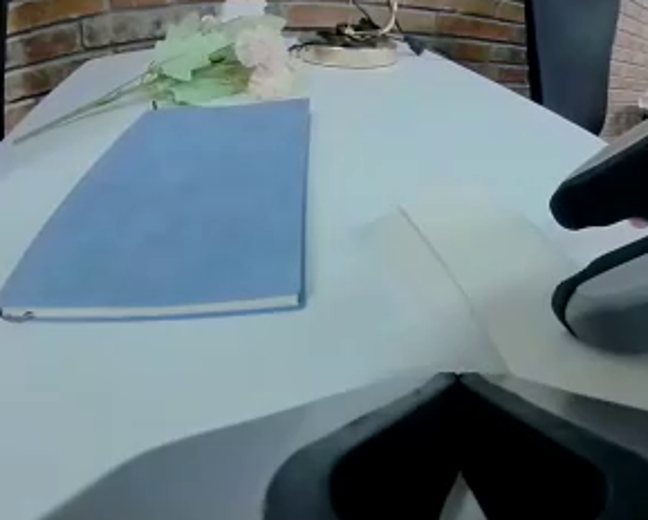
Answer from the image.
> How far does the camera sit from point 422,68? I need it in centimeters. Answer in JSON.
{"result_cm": 43.5}
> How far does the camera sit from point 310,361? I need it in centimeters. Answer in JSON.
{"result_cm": 13.1}
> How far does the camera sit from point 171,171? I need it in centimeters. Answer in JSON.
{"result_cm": 21.7}
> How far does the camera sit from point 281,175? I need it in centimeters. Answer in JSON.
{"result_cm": 20.4}
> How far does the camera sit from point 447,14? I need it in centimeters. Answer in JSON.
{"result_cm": 63.6}
